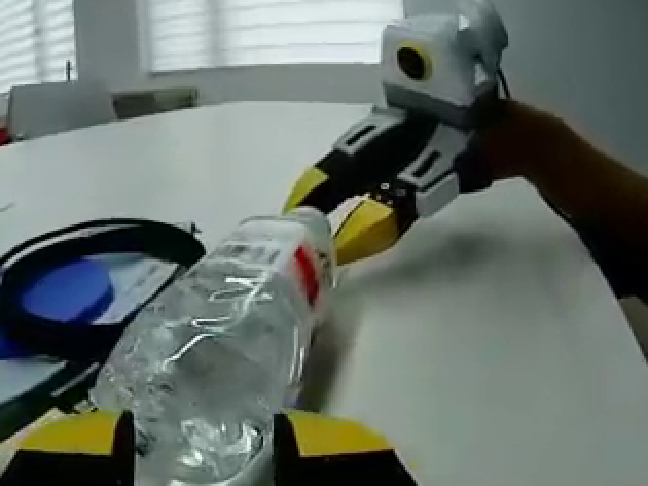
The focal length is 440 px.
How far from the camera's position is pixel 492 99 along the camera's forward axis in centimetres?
27.1

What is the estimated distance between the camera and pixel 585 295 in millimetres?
250

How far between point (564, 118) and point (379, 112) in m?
2.026

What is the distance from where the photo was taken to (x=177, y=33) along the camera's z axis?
2362 millimetres

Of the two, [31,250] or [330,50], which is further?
[330,50]

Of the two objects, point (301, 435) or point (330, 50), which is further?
point (330, 50)

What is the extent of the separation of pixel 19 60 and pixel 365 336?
390.3 cm

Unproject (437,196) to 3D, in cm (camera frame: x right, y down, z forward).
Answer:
(7.0, -2.7, 26.1)

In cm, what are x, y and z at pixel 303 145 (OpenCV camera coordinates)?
(-3.2, -16.1, 71.6)

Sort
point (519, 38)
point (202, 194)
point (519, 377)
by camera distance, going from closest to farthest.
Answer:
point (519, 377) → point (202, 194) → point (519, 38)

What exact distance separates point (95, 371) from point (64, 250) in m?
0.128

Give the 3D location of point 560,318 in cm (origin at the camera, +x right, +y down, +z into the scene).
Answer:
(14.1, 4.4, 22.7)

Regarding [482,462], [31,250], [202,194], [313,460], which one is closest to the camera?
[313,460]

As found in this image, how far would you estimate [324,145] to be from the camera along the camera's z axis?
0.713 metres

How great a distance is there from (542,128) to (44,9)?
364.2 centimetres

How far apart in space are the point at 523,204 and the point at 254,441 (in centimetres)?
39.5

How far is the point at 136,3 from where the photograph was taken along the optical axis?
7.581ft

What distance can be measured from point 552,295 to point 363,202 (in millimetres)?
138

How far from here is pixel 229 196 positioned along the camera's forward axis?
0.428 m

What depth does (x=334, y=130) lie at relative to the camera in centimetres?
86.3

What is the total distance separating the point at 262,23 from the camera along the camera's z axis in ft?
7.237

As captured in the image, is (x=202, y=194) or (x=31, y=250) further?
(x=202, y=194)

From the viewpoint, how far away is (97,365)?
14.6cm
